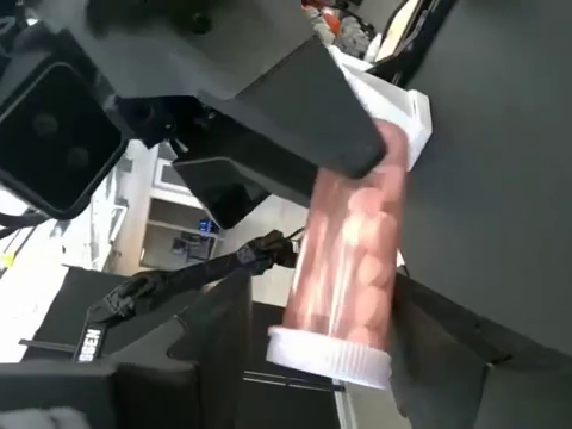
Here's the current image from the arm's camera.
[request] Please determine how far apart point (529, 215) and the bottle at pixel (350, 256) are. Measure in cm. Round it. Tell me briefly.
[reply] Just about 35 cm.
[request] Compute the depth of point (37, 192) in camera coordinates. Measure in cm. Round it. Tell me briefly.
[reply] Estimated at 13 cm.
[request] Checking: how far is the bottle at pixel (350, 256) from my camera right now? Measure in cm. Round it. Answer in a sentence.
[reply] The depth is 8 cm.
